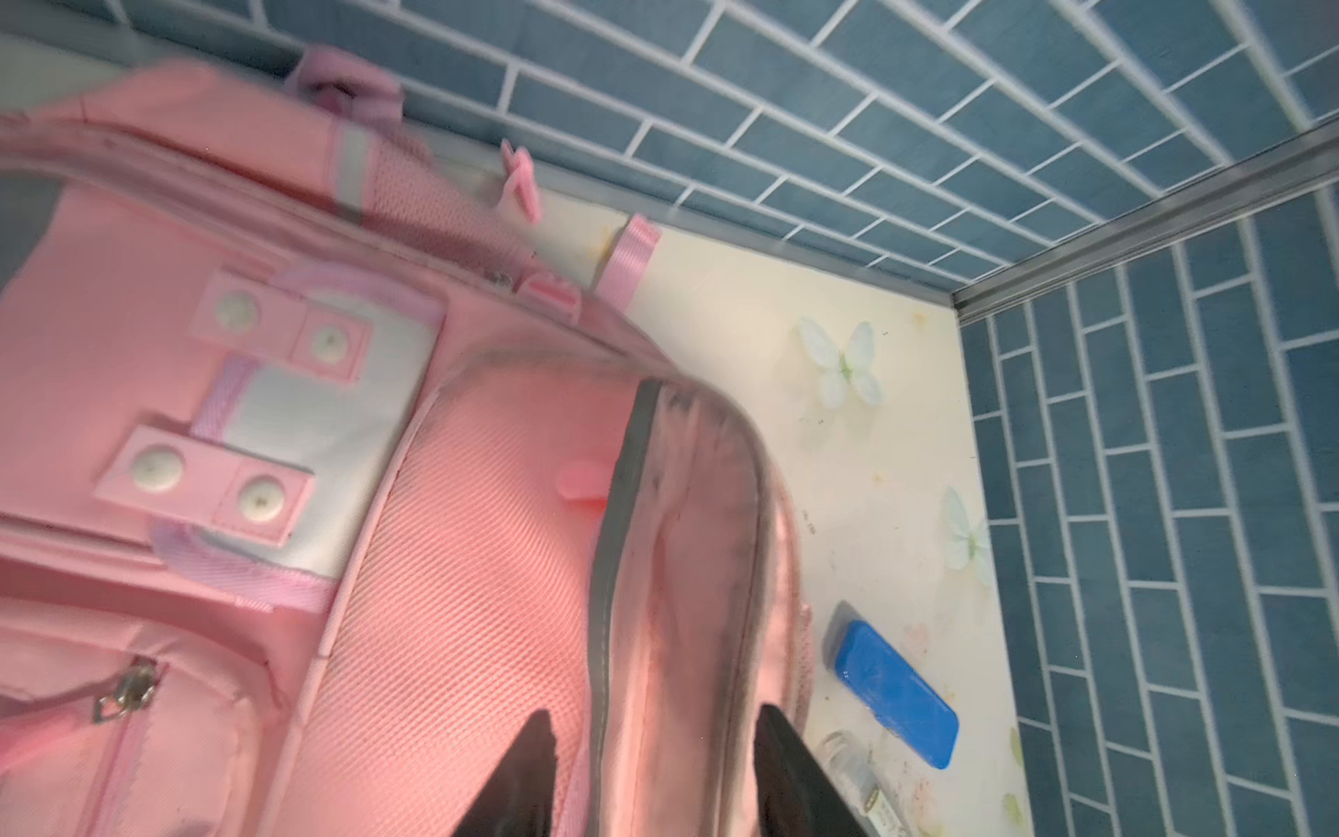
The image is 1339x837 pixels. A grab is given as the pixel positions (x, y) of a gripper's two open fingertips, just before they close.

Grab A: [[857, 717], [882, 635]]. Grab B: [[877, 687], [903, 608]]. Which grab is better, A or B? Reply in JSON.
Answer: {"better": "A", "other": "finger_hits_object"}

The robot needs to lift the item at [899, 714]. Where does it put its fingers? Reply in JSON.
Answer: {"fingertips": [[874, 740], [905, 654]]}

